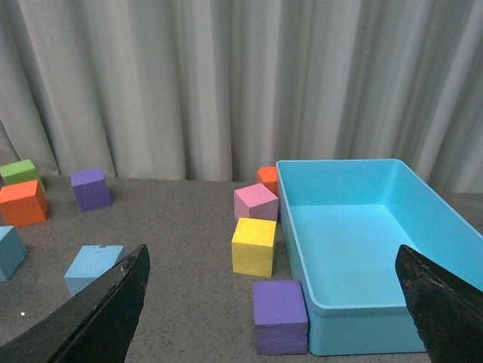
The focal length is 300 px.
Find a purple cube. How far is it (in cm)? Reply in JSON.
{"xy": [279, 305], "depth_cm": 34.1}
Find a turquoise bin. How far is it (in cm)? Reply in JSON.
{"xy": [349, 212], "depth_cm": 59.5}
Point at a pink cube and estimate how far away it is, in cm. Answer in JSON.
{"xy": [255, 202], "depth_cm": 51.5}
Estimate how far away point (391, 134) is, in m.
0.641
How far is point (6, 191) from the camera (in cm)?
55.5
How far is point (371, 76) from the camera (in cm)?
62.5
